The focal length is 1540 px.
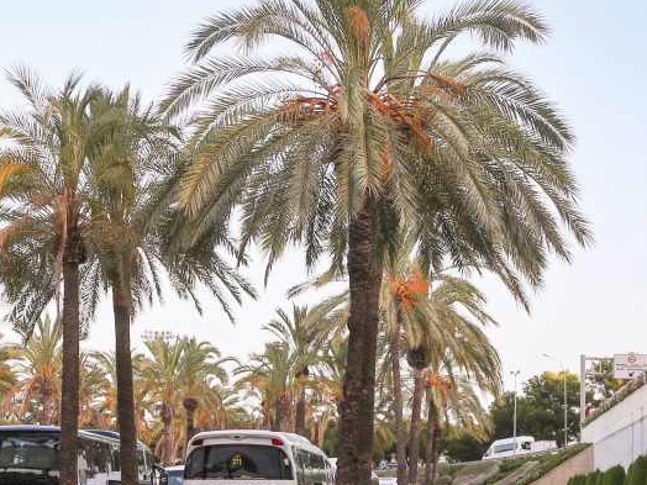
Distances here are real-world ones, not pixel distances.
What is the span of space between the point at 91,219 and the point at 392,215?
7.47m

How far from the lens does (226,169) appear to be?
2610 cm

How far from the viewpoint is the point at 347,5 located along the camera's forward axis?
83.7 ft

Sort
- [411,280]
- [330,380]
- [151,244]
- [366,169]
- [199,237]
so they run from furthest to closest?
[330,380], [411,280], [151,244], [199,237], [366,169]

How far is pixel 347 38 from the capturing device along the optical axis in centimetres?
2579

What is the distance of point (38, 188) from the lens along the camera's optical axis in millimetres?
31408

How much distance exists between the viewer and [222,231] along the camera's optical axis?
29105mm

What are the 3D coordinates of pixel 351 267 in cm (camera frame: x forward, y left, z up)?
(2695, -48, -43)

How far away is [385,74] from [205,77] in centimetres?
309

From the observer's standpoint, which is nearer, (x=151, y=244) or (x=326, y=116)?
(x=326, y=116)

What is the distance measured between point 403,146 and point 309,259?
4164 millimetres

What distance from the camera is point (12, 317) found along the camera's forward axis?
3633 centimetres

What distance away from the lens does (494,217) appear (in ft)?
82.7

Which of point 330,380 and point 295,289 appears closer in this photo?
point 295,289

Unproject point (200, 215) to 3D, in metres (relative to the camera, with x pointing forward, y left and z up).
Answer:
(27.60, 2.20, 0.49)

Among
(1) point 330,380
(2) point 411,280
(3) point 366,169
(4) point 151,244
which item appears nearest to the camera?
(3) point 366,169

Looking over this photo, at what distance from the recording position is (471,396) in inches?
3152

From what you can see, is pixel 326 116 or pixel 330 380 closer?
pixel 326 116

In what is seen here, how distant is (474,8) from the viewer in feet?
87.1

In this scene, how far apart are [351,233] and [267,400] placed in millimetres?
53094

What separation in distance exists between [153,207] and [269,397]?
49.1 m

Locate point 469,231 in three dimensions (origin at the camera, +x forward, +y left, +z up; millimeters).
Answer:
(28021, -2632, 195)

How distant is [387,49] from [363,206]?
2748 mm
